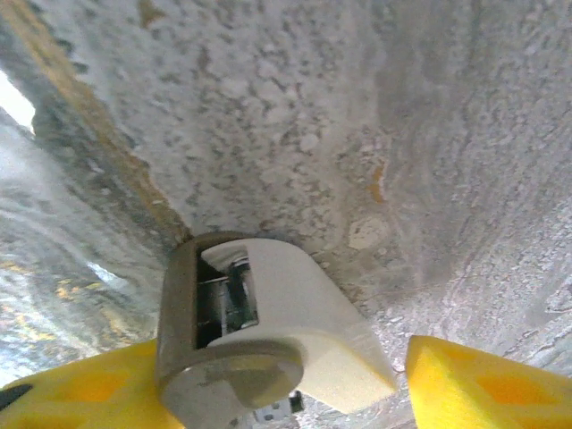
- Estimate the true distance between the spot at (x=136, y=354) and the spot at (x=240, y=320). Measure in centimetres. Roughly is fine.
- 3 cm
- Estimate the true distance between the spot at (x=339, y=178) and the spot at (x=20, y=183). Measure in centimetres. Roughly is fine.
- 6 cm
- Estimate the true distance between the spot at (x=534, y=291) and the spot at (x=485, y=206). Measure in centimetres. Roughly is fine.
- 6 cm
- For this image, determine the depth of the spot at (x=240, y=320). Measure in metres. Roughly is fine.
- 0.07 m
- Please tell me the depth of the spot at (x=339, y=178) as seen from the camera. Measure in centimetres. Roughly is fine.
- 7 cm
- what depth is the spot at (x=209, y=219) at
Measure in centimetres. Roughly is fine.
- 7 cm
